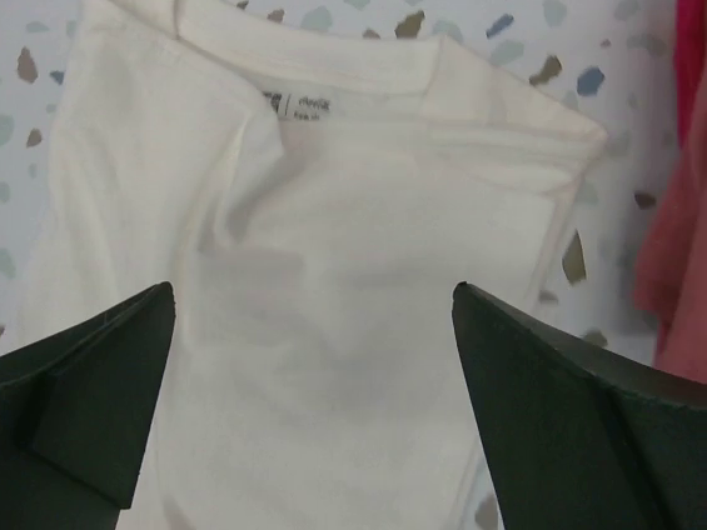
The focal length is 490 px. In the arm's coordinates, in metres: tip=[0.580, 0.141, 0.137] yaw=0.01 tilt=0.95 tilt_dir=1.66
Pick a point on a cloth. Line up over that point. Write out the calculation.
Cloth: at (688, 51)
Spot straight below the gripper: (339, 286)
Error right in the picture ≈ 0.156 m
Error up in the picture ≈ 0.102 m
Picture right, in the arm's axes = (cos(yaw), sin(yaw)) = (cos(0.01), sin(0.01)) = (1.000, 0.010)
Picture up, in the arm's axes = (-sin(yaw), cos(yaw)) = (-0.010, 1.000)
Move = error right * picture right + error up * picture up = 0.156 * (1.000, 0.010) + 0.102 * (-0.010, 1.000) = (0.155, 0.104) m
New position = tip + move = (0.580, 0.141) + (0.155, 0.104) = (0.735, 0.245) m
Distance to move = sqrt(0.155^2 + 0.104^2) = 0.187 m
Lined up already (within 0.02 m)? 0.187 >= 0.02, so no
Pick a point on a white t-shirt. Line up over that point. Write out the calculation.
White t-shirt: at (313, 224)
Spot straight below the gripper: (339, 286)
Error right in the picture ≈ -0.014 m
Error up in the picture ≈ 0.033 m
Picture right, in the arm's axes = (cos(yaw), sin(yaw)) = (cos(0.01), sin(0.01)) = (1.000, 0.010)
Picture up, in the arm's axes = (-sin(yaw), cos(yaw)) = (-0.010, 1.000)
Move = error right * picture right + error up * picture up = -0.014 * (1.000, 0.010) + 0.033 * (-0.010, 1.000) = (-0.014, 0.033) m
New position = tip + move = (0.580, 0.141) + (-0.014, 0.033) = (0.566, 0.174) m
Distance to move = sqrt((-0.014)^2 + 0.033^2) = 0.036 m
Lined up already (within 0.02 m)? 0.036 >= 0.02, so no
